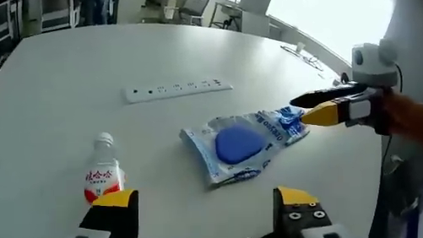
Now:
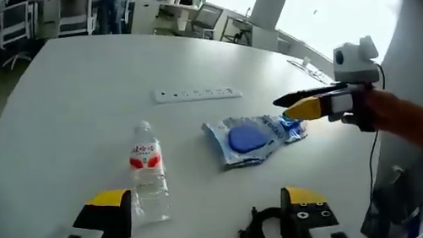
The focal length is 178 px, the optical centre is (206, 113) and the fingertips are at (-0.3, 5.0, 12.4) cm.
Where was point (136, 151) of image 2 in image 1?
[90, 177]
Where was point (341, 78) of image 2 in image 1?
[359, 79]
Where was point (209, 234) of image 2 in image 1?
out of view
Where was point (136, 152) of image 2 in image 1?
[90, 178]
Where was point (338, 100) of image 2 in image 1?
[356, 105]
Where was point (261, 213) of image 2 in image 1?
out of view
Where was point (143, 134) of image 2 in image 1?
[104, 151]
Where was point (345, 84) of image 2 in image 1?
[364, 88]
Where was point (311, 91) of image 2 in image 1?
[327, 92]
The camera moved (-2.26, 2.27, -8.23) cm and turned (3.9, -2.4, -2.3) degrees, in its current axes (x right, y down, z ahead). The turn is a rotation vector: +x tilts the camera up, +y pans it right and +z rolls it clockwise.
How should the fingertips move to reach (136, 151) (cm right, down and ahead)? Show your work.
Match in image 1: (90, 177)
Lens distortion: too large to triangulate
Estimated depth ≈ 24.2 cm
Right of the camera ≈ -10.2 cm
Down from the camera ≈ 5.5 cm
Offset = (right, down, depth) − fingertips = (-10.2, 5.5, 24.2) − (-0.3, 5.0, 12.4) = (-9.9, 0.5, 11.8) cm
If I closed now, would that point be between the fingertips? no
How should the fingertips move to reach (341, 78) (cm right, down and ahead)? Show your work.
Match in image 1: (359, 79)
Lens distortion: too large to triangulate
Estimated depth ≈ 22.2 cm
Right of the camera ≈ 21.9 cm
Down from the camera ≈ -5.7 cm
Offset = (right, down, depth) − fingertips = (21.9, -5.7, 22.2) − (-0.3, 5.0, 12.4) = (22.2, -10.7, 9.8) cm
If I closed now, would that point be between the fingertips? no
